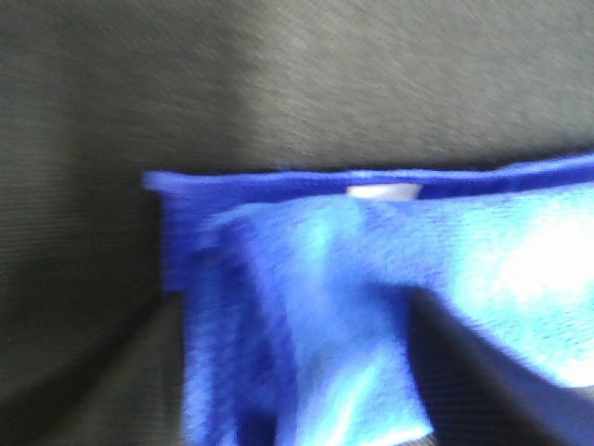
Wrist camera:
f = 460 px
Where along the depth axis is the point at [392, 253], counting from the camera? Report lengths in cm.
Maybe 12.0 cm.
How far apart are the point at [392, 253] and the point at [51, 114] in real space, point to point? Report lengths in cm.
9.2 cm
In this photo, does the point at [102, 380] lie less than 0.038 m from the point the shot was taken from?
no
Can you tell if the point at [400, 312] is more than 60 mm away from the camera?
yes
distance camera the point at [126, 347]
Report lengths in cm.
8.7 cm from the camera.
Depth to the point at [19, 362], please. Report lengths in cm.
12.0 cm.
